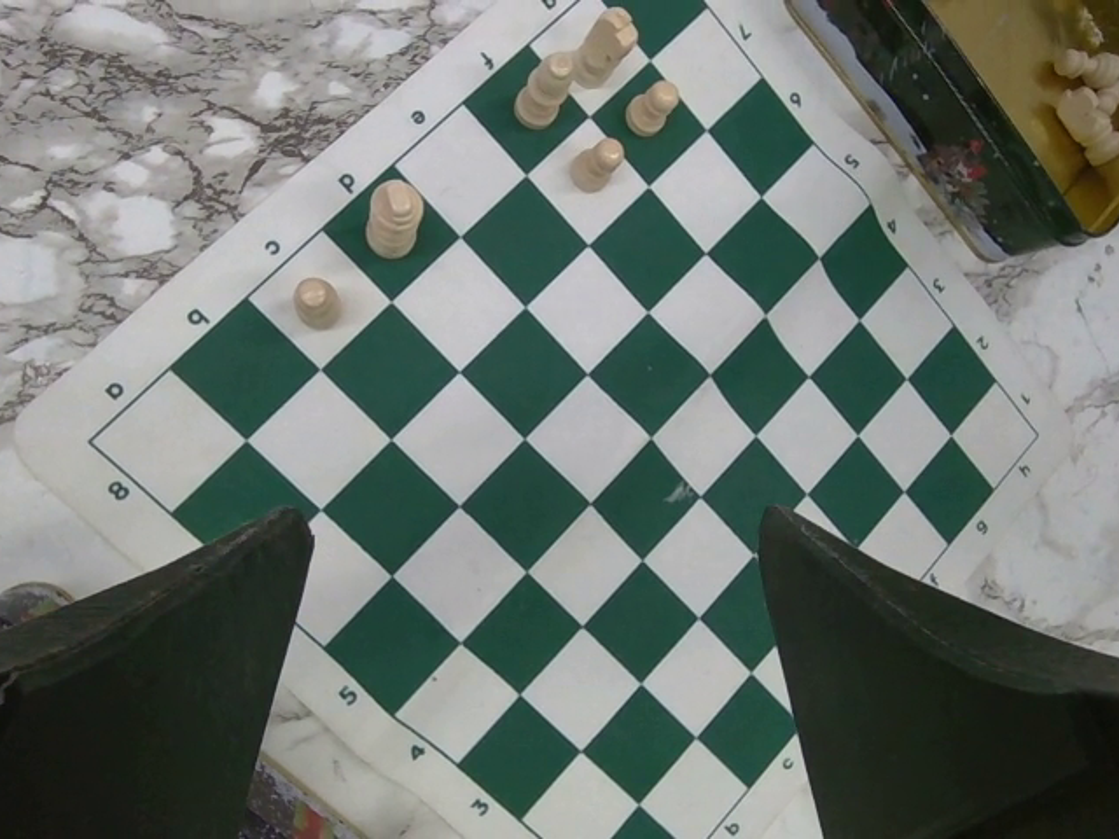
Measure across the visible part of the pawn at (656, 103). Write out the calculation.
Physical size ≈ 2.5 cm
Endpoints: (631, 129), (674, 86)
Apparent size = √((674 − 631)² + (129 − 86)²) = 61 px
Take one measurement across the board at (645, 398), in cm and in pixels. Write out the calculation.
Physical size ≈ 33.1 cm
Endpoints: (304, 699), (893, 180)
Apparent size = √((893 − 304)² + (699 − 180)²) = 785 px
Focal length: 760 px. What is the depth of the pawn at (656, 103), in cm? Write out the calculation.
Depth = focal length × physical size ÷ apparent size = 760 × 2.5 ÷ 61 = 31.1 cm
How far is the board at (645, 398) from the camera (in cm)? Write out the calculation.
Depth = focal length × physical size ÷ apparent size = 760 × 33.1 ÷ 785 = 32.0 cm
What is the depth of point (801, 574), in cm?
12.3
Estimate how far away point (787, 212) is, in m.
0.331
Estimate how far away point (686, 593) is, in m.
0.324
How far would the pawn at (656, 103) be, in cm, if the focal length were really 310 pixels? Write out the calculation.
Depth = focal length × physical size ÷ apparent size = 310 × 2.5 ÷ 61 = 12.7 cm
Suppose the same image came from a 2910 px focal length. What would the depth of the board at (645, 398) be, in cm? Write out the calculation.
Depth = focal length × physical size ÷ apparent size = 2910 × 33.1 ÷ 785 = 122.7 cm
